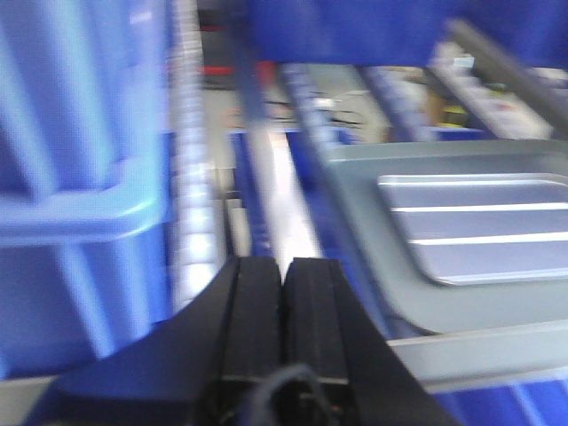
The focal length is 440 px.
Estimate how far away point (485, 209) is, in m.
0.45
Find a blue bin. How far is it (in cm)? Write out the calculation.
Location: (330, 31)
Opposite edges: (253, 32), (443, 32)
Span in pixels = 443 - 253 = 190 px
Actual span ≈ 30.4 cm
Depth = focal length · actual span / span in pixels = 440 · 30.4 / 190 = 70.4 cm
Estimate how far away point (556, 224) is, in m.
0.44
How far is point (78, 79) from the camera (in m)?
0.18
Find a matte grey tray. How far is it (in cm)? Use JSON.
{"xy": [485, 179], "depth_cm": 50.7}
